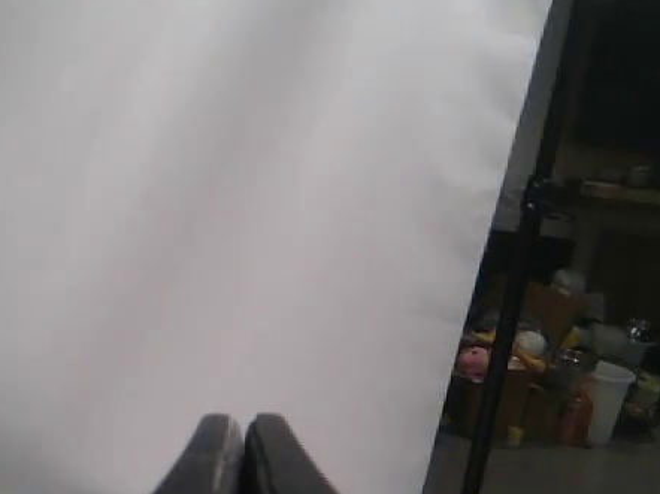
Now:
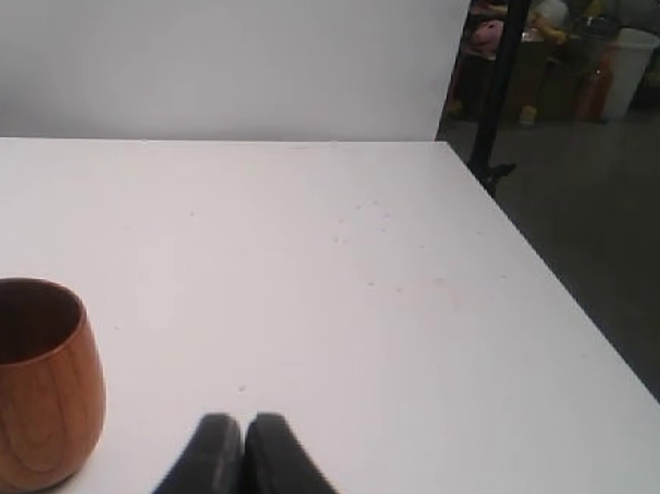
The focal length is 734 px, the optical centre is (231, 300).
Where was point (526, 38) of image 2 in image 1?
[510, 366]
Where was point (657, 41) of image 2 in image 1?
[632, 375]
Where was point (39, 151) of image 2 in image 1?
out of view
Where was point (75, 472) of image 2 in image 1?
out of view
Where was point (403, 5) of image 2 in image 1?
[382, 408]
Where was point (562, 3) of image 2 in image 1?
[539, 336]
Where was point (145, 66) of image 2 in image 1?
[149, 440]
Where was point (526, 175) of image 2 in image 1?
out of view
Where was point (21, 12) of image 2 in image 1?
[45, 390]
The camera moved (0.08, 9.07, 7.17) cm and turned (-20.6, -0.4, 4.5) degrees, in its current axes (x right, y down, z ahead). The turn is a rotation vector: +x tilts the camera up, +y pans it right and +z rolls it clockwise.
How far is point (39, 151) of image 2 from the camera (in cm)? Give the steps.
Same point in image 1: out of view, so can't triangulate
Estimated depth ≈ 65.5 cm
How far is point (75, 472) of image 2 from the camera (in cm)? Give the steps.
Same point in image 1: out of view, so can't triangulate
Estimated depth ≈ 34.7 cm
